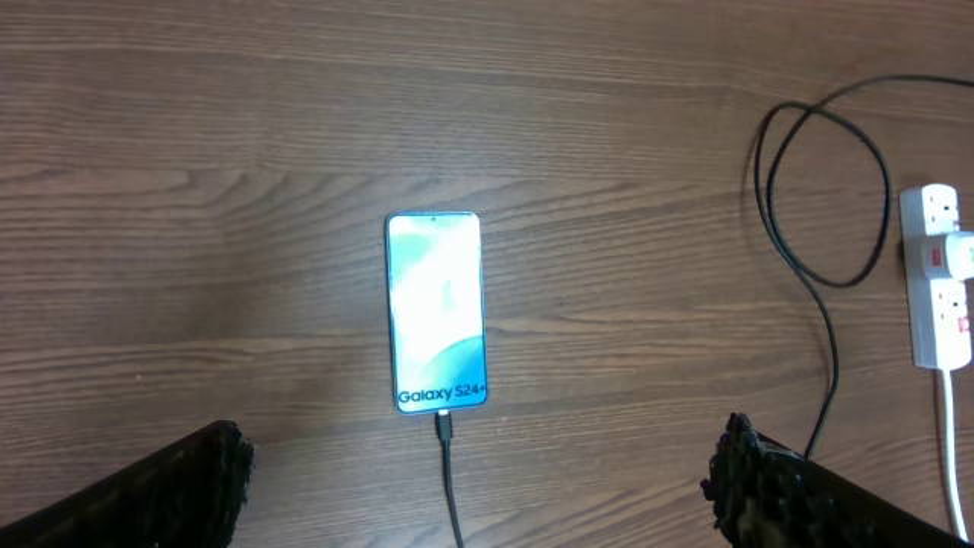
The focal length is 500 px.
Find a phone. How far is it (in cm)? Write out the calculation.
Location: (431, 238)
Edges: (432, 214), (440, 408)
Apparent span = √((440 - 432)² + (408 - 214)²) = 194 px
Real span ≈ 15.6 cm
Distance = focal length × real span / apparent span = 500 × 15.6 / 194 = 40.2 cm
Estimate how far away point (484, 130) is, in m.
0.425
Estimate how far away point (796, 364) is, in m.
0.514
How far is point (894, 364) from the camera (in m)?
0.555
